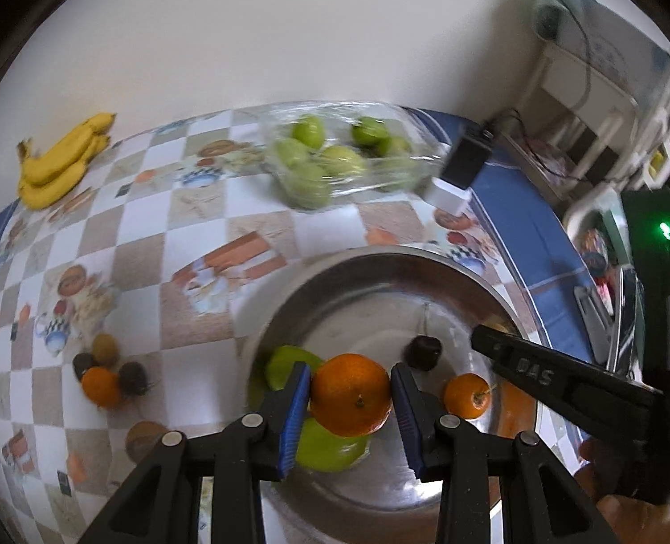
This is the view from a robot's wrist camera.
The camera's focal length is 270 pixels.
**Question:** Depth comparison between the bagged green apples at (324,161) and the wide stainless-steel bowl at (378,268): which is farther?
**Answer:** the bagged green apples

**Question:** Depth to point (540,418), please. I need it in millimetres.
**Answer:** roughly 150 millimetres

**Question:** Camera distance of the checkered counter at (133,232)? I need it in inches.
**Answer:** roughly 9.2 inches

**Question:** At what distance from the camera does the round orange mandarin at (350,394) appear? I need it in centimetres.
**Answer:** roughly 10.3 centimetres

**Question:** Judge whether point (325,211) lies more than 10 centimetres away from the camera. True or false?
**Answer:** true

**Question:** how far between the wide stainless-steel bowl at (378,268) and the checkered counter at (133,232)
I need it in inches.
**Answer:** roughly 10.0 inches

